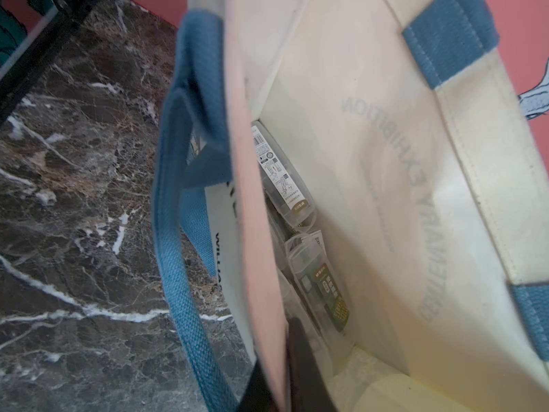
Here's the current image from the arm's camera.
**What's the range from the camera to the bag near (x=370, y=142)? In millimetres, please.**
163 mm

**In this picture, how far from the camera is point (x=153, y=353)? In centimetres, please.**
24.1 cm

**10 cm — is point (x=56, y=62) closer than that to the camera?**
no

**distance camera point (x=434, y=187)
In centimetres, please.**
13.9 cm

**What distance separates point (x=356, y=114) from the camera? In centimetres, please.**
15.9 cm

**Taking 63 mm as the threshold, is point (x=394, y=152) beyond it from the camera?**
yes

